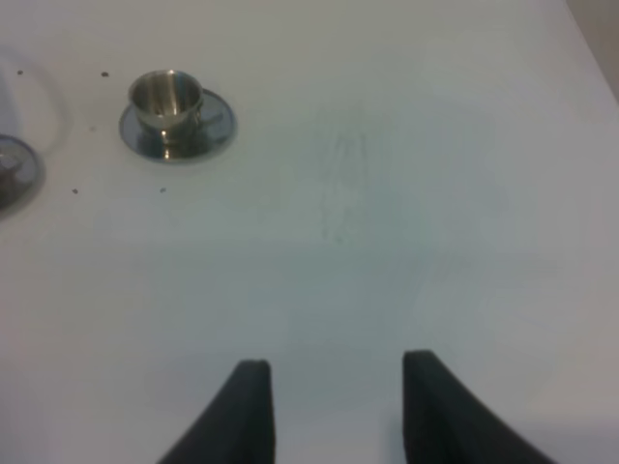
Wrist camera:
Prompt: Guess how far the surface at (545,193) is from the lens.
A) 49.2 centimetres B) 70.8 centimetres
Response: A

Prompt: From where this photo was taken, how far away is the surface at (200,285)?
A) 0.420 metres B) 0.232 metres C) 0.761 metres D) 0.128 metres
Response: A

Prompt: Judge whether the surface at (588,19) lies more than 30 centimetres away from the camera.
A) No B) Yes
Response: B

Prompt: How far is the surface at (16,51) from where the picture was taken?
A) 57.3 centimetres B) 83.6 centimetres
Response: A

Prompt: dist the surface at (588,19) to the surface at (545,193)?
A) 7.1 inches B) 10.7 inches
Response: B

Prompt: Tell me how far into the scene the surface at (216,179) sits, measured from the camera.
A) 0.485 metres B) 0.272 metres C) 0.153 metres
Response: A

